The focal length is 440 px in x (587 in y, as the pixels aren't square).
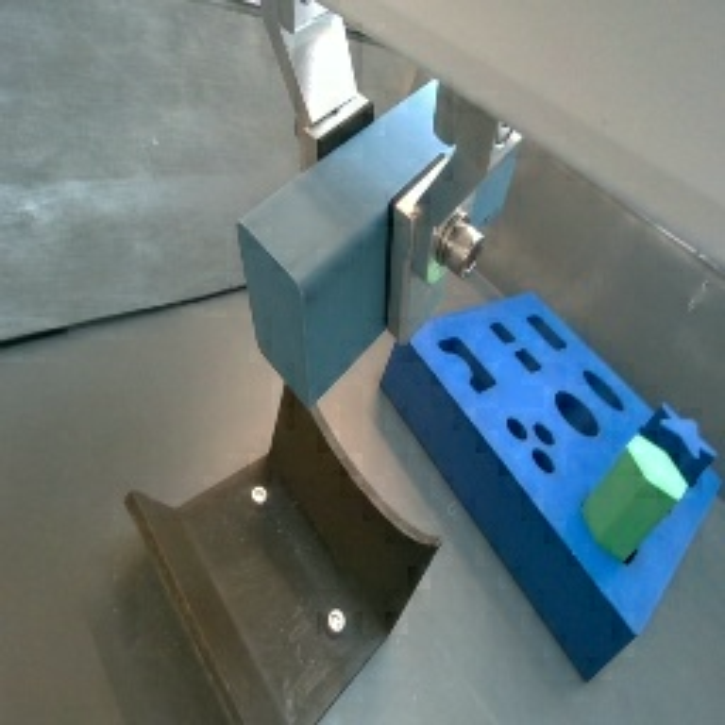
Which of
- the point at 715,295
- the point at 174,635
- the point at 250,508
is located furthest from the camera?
the point at 715,295

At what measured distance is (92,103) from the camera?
1.115ft

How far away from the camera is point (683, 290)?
492 millimetres

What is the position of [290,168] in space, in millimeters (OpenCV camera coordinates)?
(-68, -154, 468)

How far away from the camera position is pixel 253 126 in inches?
17.32

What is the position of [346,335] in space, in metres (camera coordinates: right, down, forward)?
(-0.002, -0.006, 0.138)

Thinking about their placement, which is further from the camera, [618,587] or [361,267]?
[618,587]

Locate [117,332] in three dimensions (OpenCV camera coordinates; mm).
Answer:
(-182, -17, 337)

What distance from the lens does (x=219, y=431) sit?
31.4cm

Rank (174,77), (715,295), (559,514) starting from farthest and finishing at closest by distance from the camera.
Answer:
(715,295) → (174,77) → (559,514)

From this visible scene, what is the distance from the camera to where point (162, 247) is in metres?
0.369

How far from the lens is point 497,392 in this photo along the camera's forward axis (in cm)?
36.9

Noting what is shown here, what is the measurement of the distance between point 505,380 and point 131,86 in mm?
365

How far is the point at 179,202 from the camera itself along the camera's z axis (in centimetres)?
38.2

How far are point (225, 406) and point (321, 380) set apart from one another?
8.30 inches

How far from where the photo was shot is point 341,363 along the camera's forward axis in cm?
14.3

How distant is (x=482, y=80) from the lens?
0.254 ft

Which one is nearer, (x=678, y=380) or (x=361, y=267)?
(x=361, y=267)

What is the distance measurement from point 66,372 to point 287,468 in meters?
0.160

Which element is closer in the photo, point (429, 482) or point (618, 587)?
point (618, 587)

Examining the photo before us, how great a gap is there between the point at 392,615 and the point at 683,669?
242 mm

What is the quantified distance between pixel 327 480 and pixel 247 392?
109 mm

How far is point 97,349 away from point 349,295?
0.267 metres
